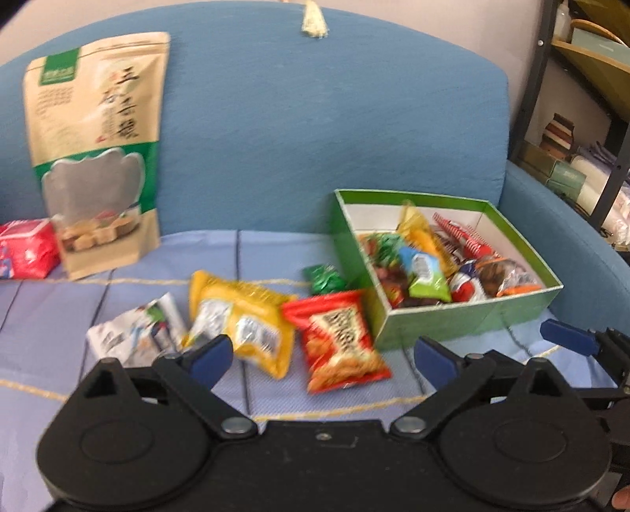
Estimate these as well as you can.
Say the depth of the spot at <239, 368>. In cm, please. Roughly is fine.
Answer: 24cm.
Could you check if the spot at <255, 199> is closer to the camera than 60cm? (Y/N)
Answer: Y.
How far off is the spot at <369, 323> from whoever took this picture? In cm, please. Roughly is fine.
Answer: 27cm.
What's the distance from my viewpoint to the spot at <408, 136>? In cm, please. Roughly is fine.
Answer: 37cm.
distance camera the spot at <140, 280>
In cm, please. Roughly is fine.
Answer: 29cm.
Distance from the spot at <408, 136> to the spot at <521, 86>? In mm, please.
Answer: 392mm.
